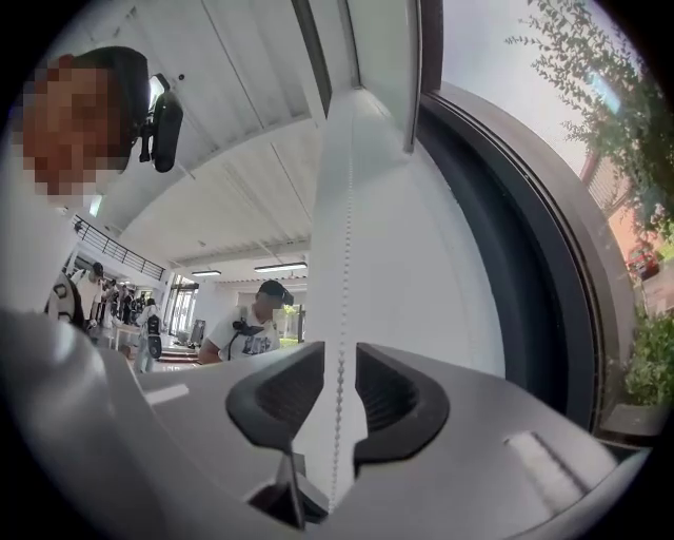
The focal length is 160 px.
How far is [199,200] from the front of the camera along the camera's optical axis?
70.19 inches

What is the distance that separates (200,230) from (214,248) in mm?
729

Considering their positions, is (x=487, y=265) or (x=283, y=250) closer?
(x=487, y=265)

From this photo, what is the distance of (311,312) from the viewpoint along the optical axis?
0.185 meters

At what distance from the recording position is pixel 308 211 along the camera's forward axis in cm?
221.9

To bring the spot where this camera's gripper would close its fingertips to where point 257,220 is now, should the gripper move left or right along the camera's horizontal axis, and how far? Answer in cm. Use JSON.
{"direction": "left", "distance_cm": 129.7}

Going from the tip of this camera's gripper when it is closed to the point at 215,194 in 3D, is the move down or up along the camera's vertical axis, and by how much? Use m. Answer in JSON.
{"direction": "up", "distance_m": 1.052}

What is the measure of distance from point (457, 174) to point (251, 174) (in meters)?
2.038

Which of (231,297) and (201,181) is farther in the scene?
(231,297)

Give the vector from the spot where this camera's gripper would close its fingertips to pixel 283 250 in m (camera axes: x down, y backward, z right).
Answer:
(-0.389, -2.898, -1.062)

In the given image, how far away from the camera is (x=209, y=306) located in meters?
4.482

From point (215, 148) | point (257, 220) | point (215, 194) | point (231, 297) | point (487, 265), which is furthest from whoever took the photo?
point (231, 297)

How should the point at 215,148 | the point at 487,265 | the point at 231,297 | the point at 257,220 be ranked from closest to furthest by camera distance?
the point at 487,265
the point at 215,148
the point at 257,220
the point at 231,297

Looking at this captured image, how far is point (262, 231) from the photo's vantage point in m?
2.617

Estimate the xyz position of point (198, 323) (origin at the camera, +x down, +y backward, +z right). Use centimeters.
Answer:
(192.8, -429.4, -485.3)

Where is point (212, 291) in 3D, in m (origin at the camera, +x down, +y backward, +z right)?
(0.832, -4.645, -4.385)

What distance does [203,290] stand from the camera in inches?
181.15

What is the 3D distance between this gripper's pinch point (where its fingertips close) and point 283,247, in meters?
3.134

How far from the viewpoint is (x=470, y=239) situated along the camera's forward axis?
183 mm

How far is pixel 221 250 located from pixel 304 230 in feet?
7.151

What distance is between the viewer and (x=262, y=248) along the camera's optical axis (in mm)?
3085

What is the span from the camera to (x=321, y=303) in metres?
0.187

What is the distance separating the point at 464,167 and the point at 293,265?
126.17 inches

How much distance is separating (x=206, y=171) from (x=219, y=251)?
232.5cm

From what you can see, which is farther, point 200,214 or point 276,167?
point 200,214

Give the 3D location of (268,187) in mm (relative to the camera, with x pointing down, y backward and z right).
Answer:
(-999, -1758, -875)

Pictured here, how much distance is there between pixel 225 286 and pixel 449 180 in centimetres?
602.0
